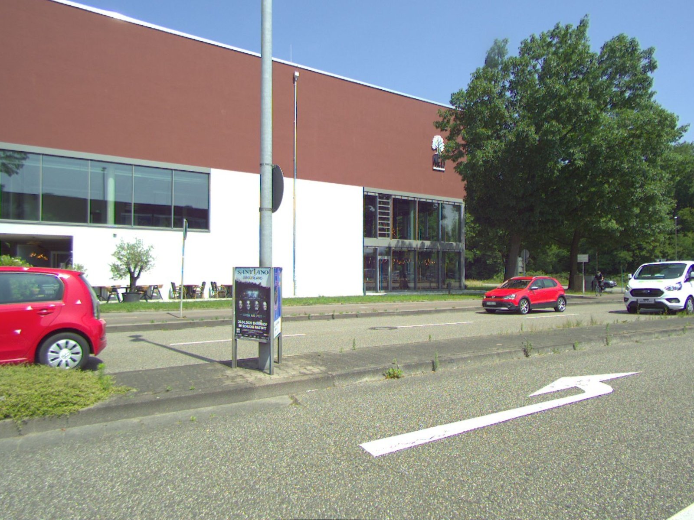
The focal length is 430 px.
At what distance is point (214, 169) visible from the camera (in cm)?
2449

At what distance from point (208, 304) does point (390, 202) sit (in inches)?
733

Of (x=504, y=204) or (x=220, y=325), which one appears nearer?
(x=220, y=325)

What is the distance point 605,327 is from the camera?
9.34 meters

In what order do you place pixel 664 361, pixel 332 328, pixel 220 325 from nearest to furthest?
1. pixel 664 361
2. pixel 332 328
3. pixel 220 325

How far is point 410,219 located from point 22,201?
3044 cm

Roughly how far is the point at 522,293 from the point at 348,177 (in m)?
15.7

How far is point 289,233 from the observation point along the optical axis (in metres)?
27.0

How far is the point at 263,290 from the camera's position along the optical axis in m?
5.16

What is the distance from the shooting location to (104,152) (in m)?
21.4

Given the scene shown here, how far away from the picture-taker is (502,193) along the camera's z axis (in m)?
25.9

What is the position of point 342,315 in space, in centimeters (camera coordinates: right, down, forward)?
(-20, 192, 1537)

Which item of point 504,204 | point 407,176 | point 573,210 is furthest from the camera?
point 407,176

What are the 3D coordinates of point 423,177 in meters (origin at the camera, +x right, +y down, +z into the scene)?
(5.89, -6.11, 33.40)

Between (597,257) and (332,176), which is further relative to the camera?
(597,257)

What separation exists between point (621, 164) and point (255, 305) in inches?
1064

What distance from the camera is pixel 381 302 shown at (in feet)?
61.7

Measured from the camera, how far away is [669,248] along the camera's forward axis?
71763 mm

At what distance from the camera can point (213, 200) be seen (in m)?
24.5

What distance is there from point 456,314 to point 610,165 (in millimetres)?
16116

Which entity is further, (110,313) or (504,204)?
(504,204)

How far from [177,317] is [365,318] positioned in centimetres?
586

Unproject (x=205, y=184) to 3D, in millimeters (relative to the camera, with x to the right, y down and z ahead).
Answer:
(-8132, -4192, 24206)
